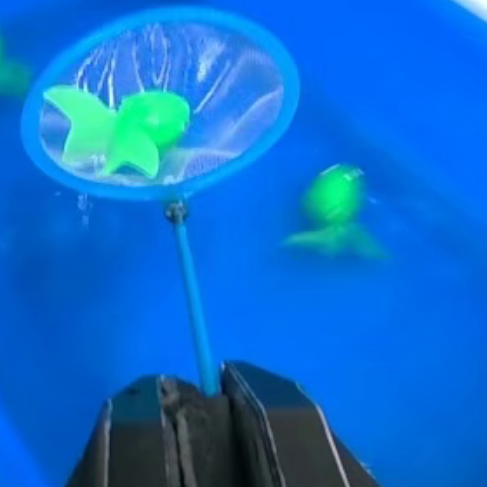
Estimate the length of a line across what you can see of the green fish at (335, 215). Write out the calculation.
True size ~ 3.1 cm
Edges: (334, 255), (338, 164)
Apparent size = sqrt((338 - 334)**2 + (255 - 164)**2) = 91 px
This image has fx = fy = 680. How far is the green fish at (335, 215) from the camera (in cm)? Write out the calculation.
Depth = focal length * true size / apparent size = 680 * 3.1 / 91 = 23.2 cm
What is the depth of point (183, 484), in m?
0.068
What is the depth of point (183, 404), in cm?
7.9
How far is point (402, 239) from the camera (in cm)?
23.1
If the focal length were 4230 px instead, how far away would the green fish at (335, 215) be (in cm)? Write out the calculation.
Depth = focal length * true size / apparent size = 4230 * 3.1 / 91 = 144.1 cm
